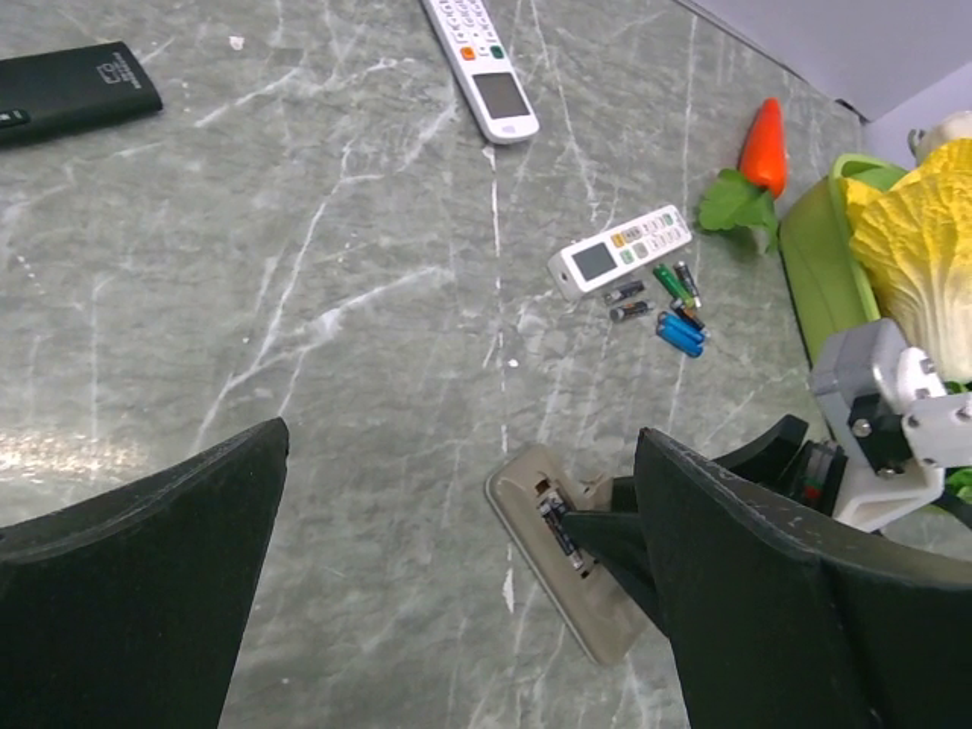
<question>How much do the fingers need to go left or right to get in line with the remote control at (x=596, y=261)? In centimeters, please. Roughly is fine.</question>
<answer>8 centimeters to the right</answer>
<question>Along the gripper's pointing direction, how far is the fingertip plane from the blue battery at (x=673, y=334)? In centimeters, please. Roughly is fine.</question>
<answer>24 centimeters</answer>
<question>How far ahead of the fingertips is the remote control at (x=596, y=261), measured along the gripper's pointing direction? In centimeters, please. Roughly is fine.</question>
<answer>25 centimeters</answer>
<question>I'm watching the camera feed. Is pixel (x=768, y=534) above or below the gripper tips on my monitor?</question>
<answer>below</answer>
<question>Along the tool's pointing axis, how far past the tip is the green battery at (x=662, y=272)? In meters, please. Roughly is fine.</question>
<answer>0.29 meters</answer>
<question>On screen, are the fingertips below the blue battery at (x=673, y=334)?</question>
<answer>yes</answer>
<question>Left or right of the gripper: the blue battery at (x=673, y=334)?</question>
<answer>right</answer>
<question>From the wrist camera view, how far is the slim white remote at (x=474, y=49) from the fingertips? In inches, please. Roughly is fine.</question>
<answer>15 inches</answer>
